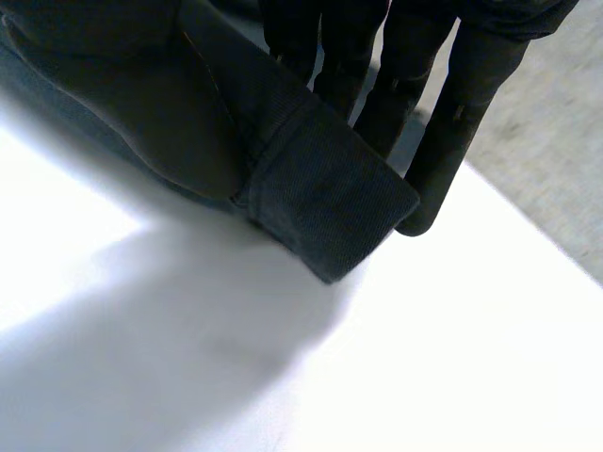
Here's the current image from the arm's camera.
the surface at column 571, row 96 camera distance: 18.2in
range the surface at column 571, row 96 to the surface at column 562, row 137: 2.0in
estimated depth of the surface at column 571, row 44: 17.8in
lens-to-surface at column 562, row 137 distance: 18.8in
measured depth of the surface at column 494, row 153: 20.9in
